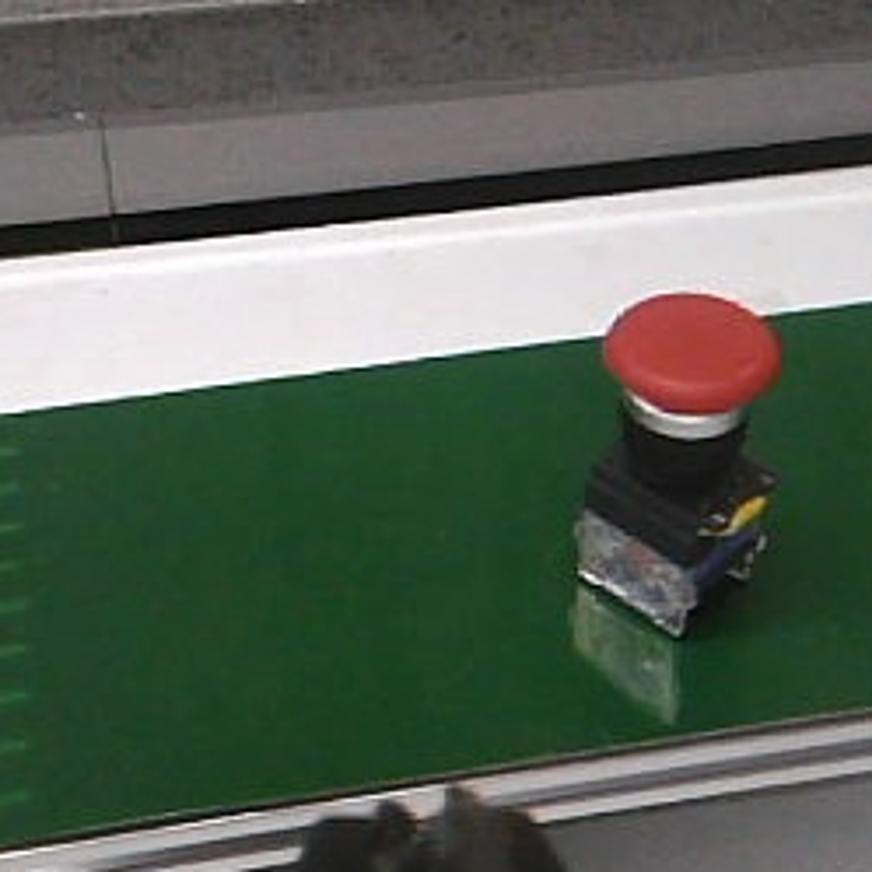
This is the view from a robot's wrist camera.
Would the red button at (702,355) make it through a 0.84in-wide passage?
a) Yes
b) No
b
